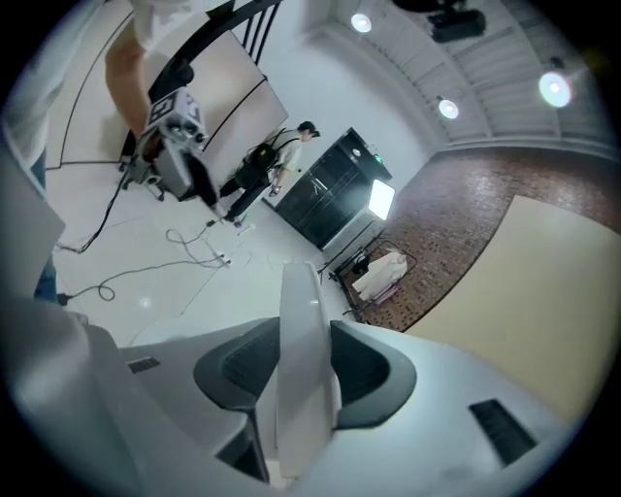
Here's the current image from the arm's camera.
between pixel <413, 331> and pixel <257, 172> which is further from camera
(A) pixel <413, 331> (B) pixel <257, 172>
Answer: (B)
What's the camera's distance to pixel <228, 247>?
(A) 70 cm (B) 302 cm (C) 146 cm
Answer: (C)
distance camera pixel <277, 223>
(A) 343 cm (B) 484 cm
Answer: (A)
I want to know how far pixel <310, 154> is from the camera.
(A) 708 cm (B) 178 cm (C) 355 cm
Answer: (C)
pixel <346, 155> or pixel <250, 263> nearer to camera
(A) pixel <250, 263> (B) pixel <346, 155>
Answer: (A)
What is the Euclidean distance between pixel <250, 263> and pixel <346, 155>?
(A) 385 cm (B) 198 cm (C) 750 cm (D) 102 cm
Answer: (A)
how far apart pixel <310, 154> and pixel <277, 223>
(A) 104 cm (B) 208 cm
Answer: (B)
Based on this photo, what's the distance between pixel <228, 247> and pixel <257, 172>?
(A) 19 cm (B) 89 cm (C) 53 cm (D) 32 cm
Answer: (B)
